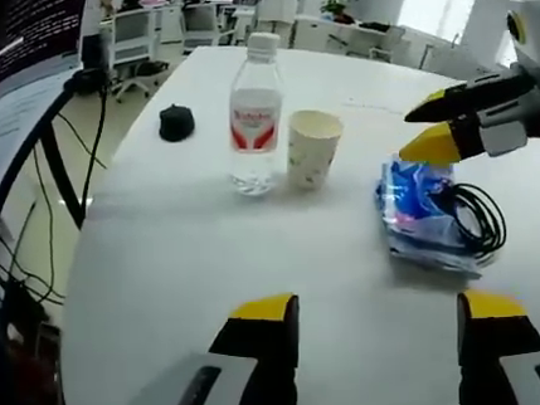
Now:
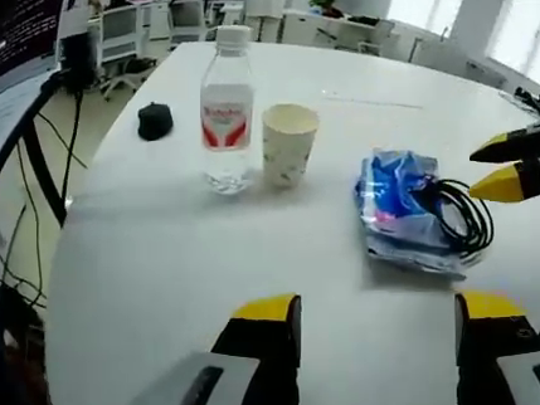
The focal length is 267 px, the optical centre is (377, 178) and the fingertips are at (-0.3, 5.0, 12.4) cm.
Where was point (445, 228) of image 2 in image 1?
[461, 229]
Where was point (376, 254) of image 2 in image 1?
[399, 253]
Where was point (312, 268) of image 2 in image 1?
[333, 267]
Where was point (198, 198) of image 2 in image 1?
[221, 198]
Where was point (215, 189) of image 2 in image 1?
[240, 190]
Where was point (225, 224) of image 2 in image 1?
[249, 224]
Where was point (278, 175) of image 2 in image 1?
[303, 178]
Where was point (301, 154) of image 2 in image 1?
[325, 158]
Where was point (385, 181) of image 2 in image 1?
[404, 185]
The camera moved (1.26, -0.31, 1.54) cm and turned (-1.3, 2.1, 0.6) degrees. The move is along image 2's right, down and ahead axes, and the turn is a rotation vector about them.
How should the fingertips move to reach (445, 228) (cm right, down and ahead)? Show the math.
Same point in image 1: (461, 229)
Lens distortion: small
Without the rotation = (461, 229) rotated by (1.3, -2.1, -0.6) degrees = (451, 221)
Disparity in y = 221 - 228 = -7 px, too small to triangulate
Depth ≈ 28.8 cm
Right of the camera ≈ 7.5 cm
Down from the camera ≈ 5.5 cm
From the fingertips = (right, down, depth) - fingertips = (7.5, 5.5, 28.8) - (-0.3, 5.0, 12.4) = (7.8, 0.5, 16.4) cm
Is that point where the fingertips would close? no
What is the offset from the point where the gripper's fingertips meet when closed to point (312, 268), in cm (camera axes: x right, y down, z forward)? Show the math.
Same point in image 1: (333, 267)
Lens distortion: too large to triangulate
Depth ≈ 23.3 cm
Right of the camera ≈ -6.1 cm
Down from the camera ≈ 8.3 cm
From the fingertips = (right, down, depth) - fingertips = (-6.1, 8.3, 23.3) - (-0.3, 5.0, 12.4) = (-5.8, 3.3, 10.9) cm
Is that point where the fingertips would close? no
